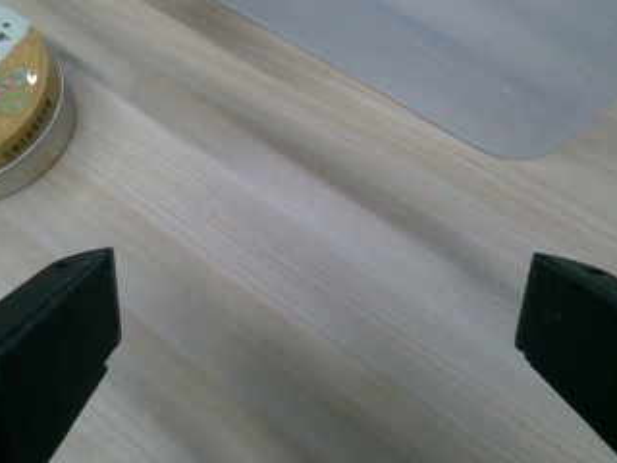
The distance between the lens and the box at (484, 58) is 18cm.
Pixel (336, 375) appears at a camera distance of 13cm.
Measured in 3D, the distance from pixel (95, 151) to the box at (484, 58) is 16cm.
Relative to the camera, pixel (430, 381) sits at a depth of 13cm.
